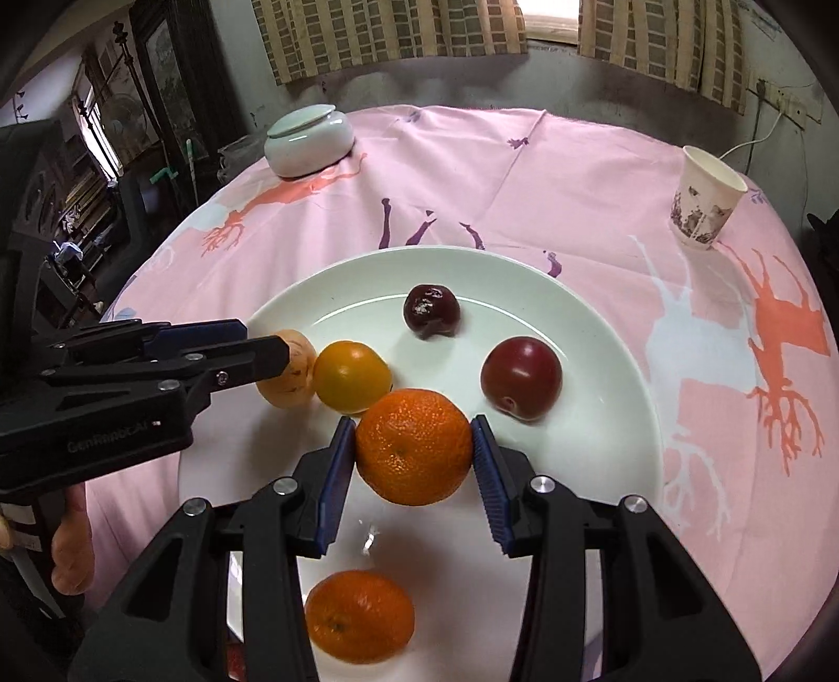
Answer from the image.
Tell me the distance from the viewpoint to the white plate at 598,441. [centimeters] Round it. 14
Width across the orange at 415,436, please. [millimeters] 40
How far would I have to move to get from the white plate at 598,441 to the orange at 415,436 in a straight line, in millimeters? 98
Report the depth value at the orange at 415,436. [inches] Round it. 4
